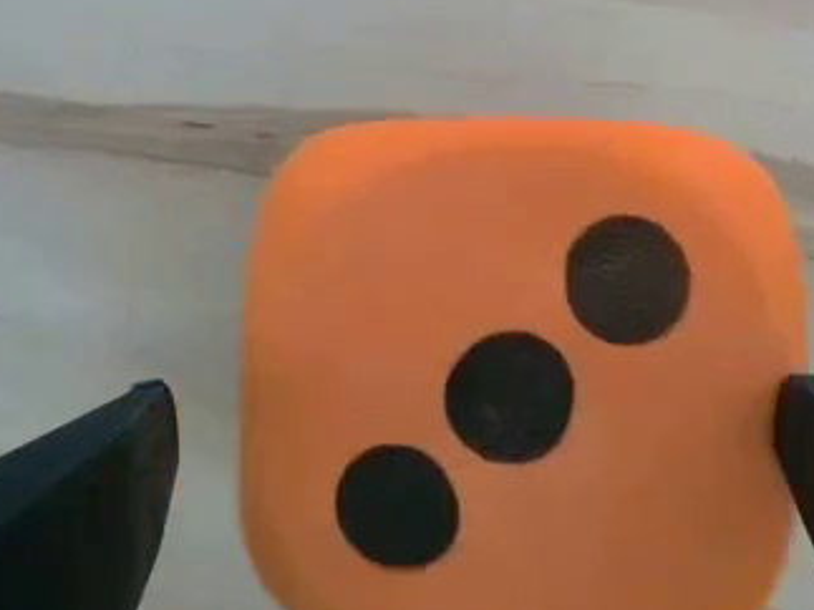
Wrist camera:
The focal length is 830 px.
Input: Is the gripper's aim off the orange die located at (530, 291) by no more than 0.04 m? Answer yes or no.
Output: yes
